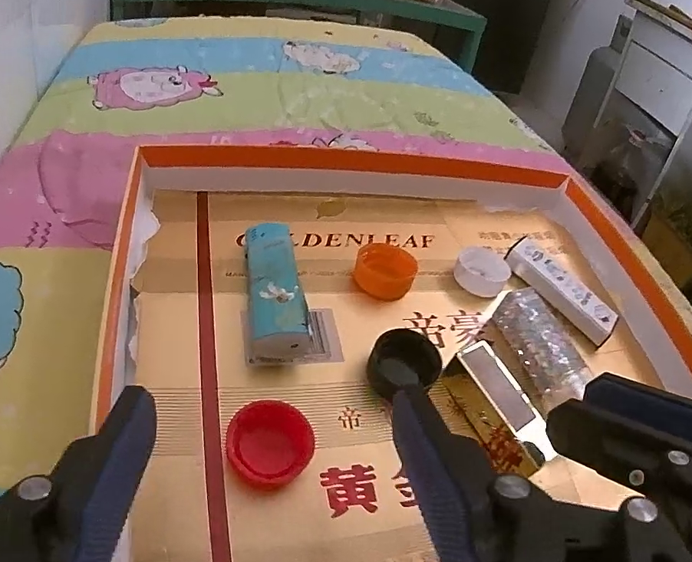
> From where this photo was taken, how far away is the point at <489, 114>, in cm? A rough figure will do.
47
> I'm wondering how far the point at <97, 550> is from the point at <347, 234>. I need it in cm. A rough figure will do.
22
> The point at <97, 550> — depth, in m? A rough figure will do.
0.07
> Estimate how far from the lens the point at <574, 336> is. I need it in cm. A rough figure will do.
24
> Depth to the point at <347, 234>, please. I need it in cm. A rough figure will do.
26
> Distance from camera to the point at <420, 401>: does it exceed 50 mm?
yes
